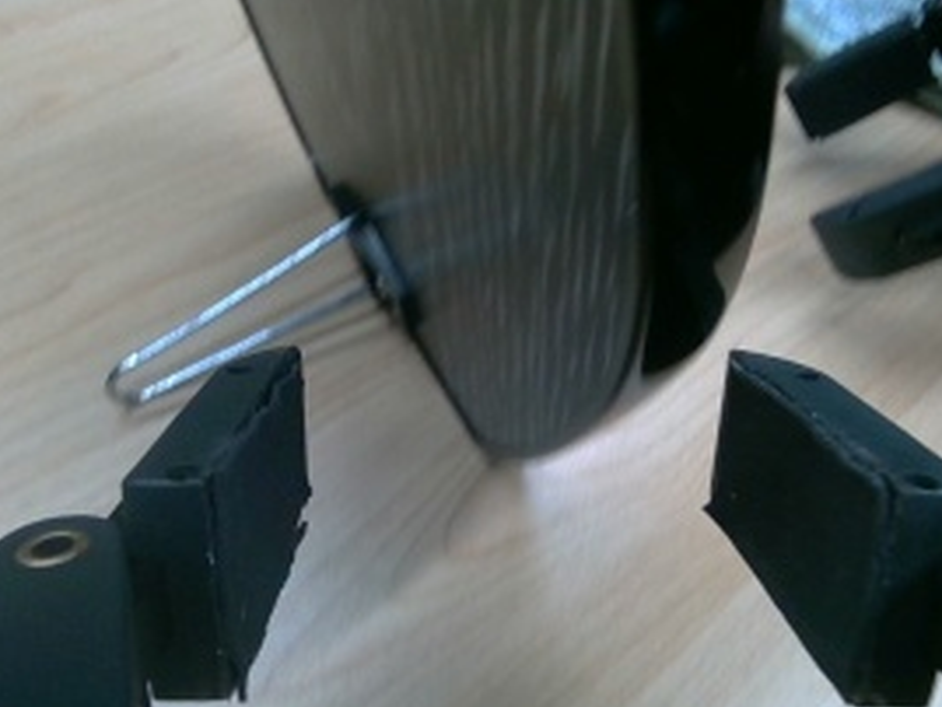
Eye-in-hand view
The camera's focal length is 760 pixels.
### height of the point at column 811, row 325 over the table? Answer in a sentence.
The point at column 811, row 325 is 0.0 cm above the table.

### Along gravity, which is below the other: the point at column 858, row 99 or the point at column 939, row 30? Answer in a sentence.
Of the point at column 858, row 99 and the point at column 939, row 30, the point at column 858, row 99 is lower.

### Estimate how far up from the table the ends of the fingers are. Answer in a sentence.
The tool tip's height over the table is 6.0 cm.

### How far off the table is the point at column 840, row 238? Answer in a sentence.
Relative to the table, the height of the point at column 840, row 238 is 2.6 cm.

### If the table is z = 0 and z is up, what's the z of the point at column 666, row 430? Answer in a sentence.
Relative to the table, the height of the point at column 666, row 430 is 0.0 cm.

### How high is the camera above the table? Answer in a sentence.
The camera is 15.2 cm above the table.

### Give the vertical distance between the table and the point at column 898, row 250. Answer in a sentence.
Measured up from the table, the point at column 898, row 250 is at 2.6 cm.

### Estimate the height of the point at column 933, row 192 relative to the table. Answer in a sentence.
Relative to the table, the height of the point at column 933, row 192 is 4.2 cm.

